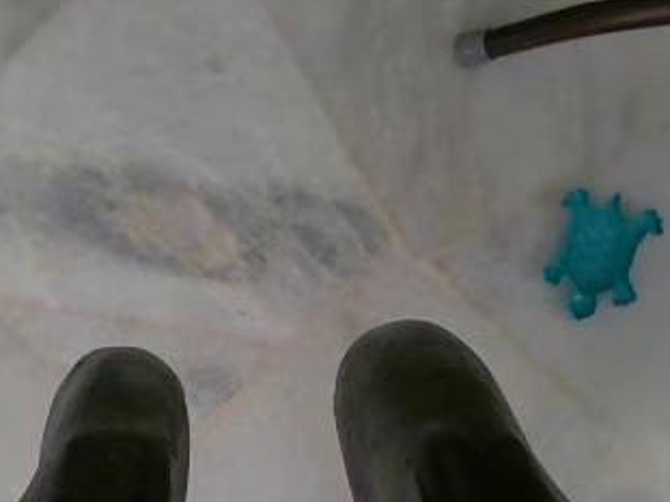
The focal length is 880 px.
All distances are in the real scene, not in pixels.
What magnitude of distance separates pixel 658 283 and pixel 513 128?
0.501 ft

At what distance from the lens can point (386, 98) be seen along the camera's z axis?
69.2 cm

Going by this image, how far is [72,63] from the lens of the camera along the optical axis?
69.5 centimetres

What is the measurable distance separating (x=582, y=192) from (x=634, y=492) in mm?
217

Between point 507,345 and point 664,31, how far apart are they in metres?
0.259

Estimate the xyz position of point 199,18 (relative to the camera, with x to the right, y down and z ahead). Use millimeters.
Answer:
(-108, -181, 702)

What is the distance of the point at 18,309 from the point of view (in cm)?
66.1

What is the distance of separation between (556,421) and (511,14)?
12.01 inches

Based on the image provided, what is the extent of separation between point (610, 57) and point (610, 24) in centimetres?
8.7

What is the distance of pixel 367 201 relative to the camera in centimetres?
67.7

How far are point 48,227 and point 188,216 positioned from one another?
11.2 centimetres

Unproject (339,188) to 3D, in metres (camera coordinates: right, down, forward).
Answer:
(0.001, -0.046, 0.679)

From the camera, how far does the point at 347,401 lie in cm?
9.8

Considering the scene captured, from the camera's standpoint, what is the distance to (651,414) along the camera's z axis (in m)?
0.654

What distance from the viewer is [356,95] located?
2.270 ft

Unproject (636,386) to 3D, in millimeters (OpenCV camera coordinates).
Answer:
(213, 99, 657)

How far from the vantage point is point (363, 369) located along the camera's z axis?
0.098 meters

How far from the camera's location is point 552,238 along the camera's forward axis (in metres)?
0.673
